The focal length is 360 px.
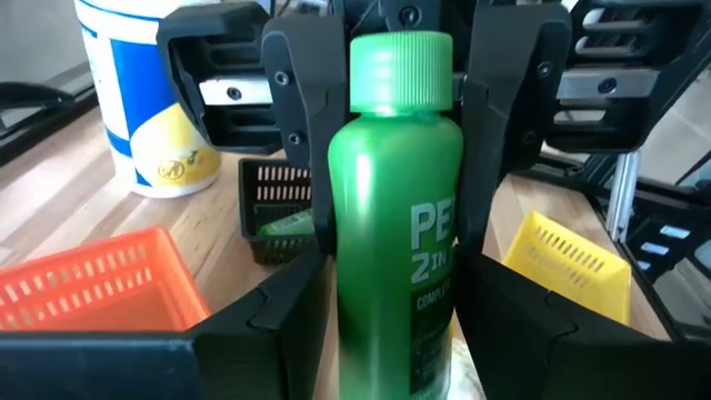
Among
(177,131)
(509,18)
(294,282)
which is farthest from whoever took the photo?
(177,131)

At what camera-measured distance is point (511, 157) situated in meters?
0.137

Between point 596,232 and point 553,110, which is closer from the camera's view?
point 553,110

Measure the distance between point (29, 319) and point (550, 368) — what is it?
0.333m

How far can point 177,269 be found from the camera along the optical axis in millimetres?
264

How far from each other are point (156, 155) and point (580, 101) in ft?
1.145

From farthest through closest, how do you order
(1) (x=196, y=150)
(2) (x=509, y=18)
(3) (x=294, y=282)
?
(1) (x=196, y=150) > (2) (x=509, y=18) > (3) (x=294, y=282)

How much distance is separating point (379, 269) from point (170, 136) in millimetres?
322

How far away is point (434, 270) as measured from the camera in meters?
0.085

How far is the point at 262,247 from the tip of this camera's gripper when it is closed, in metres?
0.228

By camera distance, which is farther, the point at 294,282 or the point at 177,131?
the point at 177,131

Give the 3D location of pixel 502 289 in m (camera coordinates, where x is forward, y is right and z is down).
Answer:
(0.075, 0.030, 0.018)

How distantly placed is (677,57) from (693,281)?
8.310 ft

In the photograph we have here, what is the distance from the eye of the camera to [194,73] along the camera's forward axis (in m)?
0.145

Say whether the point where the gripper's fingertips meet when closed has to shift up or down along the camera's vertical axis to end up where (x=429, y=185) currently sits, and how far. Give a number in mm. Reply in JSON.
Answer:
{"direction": "up", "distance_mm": 23}

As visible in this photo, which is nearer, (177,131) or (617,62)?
(617,62)

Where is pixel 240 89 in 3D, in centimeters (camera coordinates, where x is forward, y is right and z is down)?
(14.9, -4.9, -4.7)

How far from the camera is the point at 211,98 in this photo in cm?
15.2

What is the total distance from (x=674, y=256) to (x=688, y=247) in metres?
0.025

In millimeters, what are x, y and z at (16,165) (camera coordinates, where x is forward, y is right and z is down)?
(371, -357, -40)

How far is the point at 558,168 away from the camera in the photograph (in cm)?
60.5

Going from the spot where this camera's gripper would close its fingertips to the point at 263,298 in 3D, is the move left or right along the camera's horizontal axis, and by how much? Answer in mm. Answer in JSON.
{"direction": "left", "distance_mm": 29}

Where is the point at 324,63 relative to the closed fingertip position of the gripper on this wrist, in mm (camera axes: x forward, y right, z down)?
(3, -21, -63)

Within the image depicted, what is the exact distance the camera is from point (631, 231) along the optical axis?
2.041ft

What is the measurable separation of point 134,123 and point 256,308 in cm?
32.8

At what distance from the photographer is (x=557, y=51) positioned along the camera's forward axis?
112mm

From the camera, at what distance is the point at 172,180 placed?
368 mm
